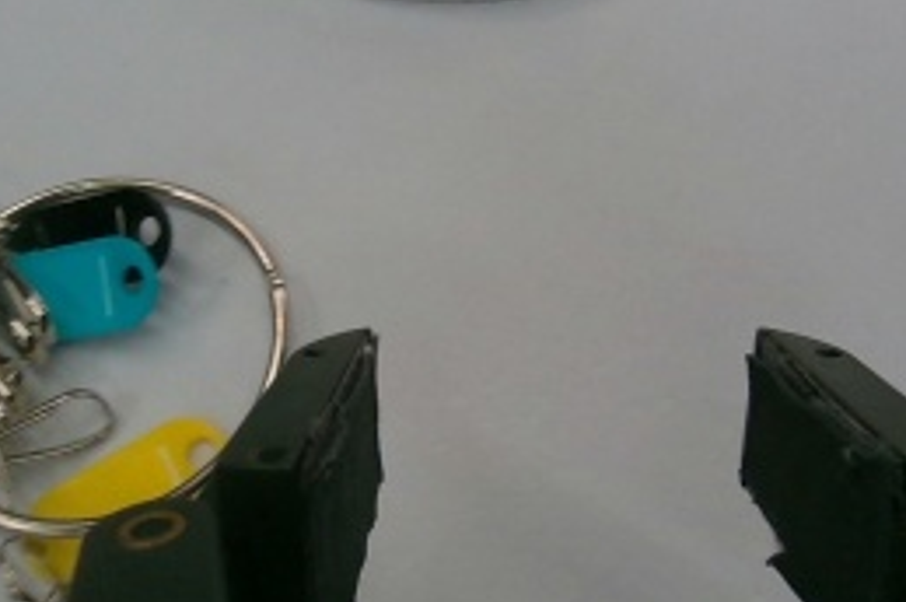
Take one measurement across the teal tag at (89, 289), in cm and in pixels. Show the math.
Physical span ~ 2.2 cm
Edges: (81, 241), (98, 334)
Span in pixels = sqrt((98 - 81)**2 + (334 - 241)**2) = 95 px
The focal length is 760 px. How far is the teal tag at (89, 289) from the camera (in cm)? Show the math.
Depth = focal length * physical span / span in pixels = 760 * 2.2 / 95 = 17.6 cm
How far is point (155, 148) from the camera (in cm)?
20.0
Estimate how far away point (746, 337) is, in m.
0.18
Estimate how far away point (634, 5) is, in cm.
21.1
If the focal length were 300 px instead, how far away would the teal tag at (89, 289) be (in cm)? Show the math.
Depth = focal length * physical span / span in pixels = 300 * 2.2 / 95 = 6.9 cm
